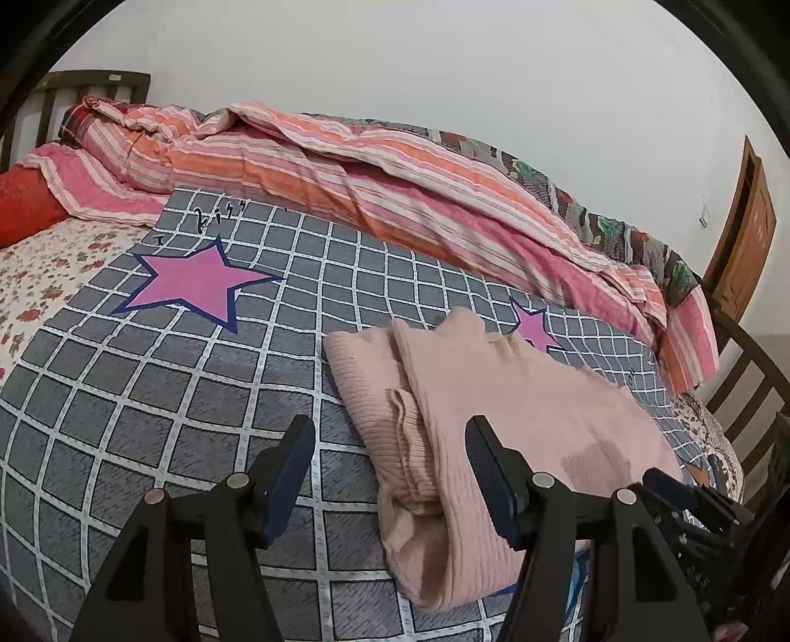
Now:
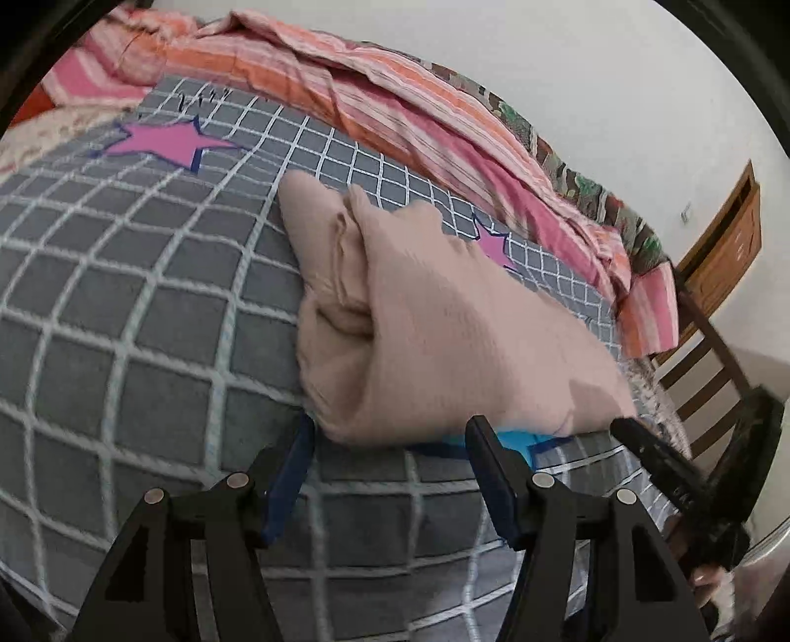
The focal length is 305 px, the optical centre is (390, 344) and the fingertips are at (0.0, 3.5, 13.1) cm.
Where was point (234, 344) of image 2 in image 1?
[328, 546]
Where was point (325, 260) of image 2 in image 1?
[391, 445]
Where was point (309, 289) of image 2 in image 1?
[382, 480]
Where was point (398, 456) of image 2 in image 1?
[473, 605]
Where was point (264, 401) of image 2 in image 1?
[362, 585]
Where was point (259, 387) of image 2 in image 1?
[356, 576]
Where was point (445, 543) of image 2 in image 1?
out of view
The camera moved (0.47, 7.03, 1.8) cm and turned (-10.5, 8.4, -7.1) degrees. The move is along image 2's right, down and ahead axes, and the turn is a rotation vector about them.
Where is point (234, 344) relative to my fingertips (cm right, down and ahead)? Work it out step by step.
Match in image 1: (328, 546)
Lens distortion: too large to triangulate
Estimated depth: about 11.5 cm
Right of the camera: about -6.5 cm
Down from the camera: about 0.0 cm
Offset = (right, down, depth) - fingertips = (-6.5, 0.0, 11.5) - (0.0, 3.5, 13.1) = (-6.5, -3.5, -1.6) cm
Would closing now pinch that exact spot? no
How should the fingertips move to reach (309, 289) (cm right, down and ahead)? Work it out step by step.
Match in image 1: (382, 480)
Lens distortion: too large to triangulate
Estimated depth: about 14.8 cm
Right of the camera: about -4.1 cm
Down from the camera: about -2.7 cm
Offset = (right, down, depth) - fingertips = (-4.1, -2.7, 14.8) - (0.0, 3.5, 13.1) = (-4.1, -6.2, 1.7) cm
Would closing now pinch that exact spot? no
